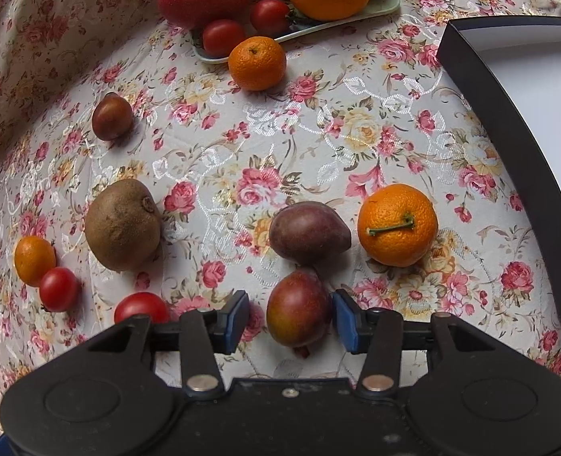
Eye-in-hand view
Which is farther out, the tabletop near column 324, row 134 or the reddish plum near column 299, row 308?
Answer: The tabletop.
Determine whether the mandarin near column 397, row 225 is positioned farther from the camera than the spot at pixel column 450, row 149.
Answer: No.
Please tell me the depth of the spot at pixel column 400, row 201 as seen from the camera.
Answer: Approx. 0.138 m.
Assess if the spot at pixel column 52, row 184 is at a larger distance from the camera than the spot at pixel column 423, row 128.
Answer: Yes.
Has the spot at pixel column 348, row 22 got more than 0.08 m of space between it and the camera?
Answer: Yes.
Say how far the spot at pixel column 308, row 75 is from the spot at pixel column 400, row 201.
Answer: Approx. 0.121 m.
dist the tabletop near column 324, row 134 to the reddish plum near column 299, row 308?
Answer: Approx. 0.115 m.
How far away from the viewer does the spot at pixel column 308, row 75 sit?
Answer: Approx. 0.197 m.
